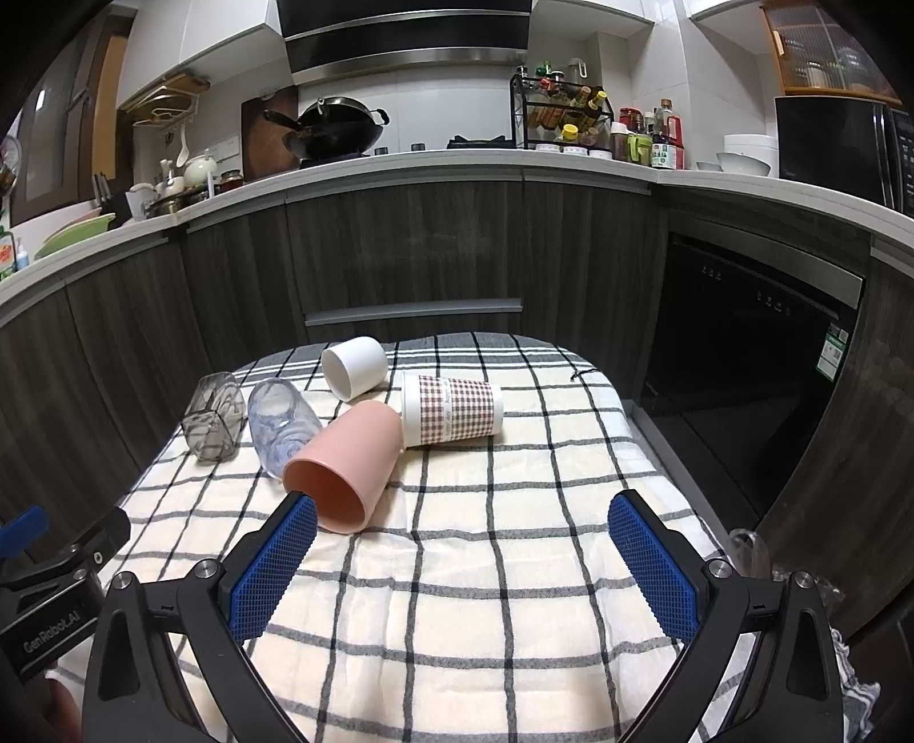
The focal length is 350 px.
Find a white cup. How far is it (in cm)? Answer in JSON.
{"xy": [355, 366], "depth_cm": 38.4}
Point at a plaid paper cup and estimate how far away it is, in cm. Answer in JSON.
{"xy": [453, 409], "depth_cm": 31.1}
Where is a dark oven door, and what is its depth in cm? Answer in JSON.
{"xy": [737, 366], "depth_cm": 57.0}
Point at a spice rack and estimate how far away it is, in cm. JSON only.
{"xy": [563, 116], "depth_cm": 92.9}
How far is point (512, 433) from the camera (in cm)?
35.2
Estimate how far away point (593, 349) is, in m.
0.966
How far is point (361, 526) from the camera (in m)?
0.239
